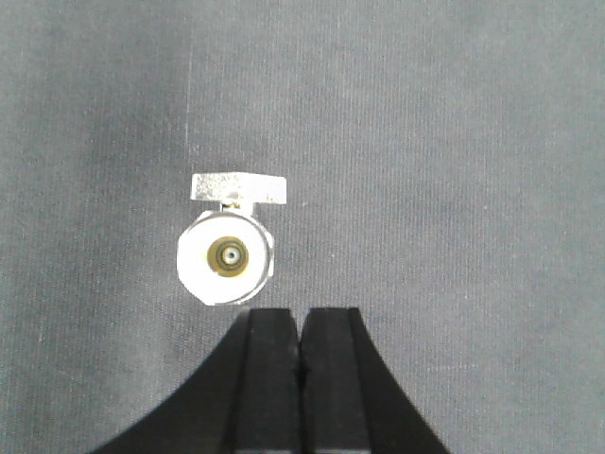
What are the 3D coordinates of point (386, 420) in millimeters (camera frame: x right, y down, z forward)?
(14, 32, 71)

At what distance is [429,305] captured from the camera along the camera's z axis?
282 millimetres

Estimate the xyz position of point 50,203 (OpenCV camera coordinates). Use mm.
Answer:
(-139, -2, 274)

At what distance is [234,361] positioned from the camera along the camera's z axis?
85 mm

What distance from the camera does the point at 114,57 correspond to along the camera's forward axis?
0.276m

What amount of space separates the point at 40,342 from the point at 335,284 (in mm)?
172

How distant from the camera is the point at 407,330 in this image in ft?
0.921

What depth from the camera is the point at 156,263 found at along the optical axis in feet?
0.906

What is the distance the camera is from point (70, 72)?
27.5 centimetres

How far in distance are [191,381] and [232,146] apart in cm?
21.4

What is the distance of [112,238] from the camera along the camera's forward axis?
0.276m

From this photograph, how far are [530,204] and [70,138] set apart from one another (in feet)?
0.902

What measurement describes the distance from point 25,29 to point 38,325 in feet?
0.560

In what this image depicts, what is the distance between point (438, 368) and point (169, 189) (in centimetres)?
19.1

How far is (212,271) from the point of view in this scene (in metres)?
0.202

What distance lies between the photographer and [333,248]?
28.2cm

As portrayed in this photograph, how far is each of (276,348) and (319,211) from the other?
0.196 metres

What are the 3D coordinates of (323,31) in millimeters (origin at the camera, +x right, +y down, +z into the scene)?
(20, -106, 284)
